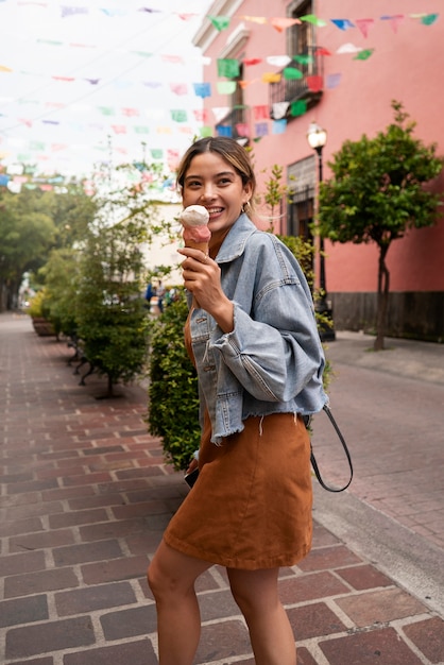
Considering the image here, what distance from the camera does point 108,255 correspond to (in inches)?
307

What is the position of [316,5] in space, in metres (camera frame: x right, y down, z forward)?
(2.28, -7.90, 14.93)

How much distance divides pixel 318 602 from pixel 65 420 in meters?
4.54

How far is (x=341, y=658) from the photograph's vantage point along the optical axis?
231cm

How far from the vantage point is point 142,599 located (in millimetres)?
2785

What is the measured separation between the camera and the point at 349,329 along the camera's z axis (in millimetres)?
14617

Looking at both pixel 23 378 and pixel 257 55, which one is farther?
pixel 257 55

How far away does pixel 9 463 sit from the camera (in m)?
5.04

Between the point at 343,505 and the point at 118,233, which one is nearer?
the point at 343,505

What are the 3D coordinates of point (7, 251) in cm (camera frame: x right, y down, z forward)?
(-1467, -557, 4228)

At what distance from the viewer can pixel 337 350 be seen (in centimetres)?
1177

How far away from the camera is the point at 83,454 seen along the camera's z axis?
17.3 feet

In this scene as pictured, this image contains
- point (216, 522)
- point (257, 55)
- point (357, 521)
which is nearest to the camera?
point (216, 522)

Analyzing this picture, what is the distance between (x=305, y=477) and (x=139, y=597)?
151 cm

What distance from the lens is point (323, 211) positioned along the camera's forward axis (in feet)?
35.8

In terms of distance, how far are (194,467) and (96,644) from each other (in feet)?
3.29

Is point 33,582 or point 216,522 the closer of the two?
point 216,522

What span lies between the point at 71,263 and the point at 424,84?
7.39 metres

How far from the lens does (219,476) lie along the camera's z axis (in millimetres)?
1663

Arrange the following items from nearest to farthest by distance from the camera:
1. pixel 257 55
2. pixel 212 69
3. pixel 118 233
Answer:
1. pixel 118 233
2. pixel 257 55
3. pixel 212 69

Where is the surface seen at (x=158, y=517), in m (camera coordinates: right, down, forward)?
(-0.39, 1.15, 3.81)

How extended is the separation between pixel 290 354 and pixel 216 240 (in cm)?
44

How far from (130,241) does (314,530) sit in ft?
16.6
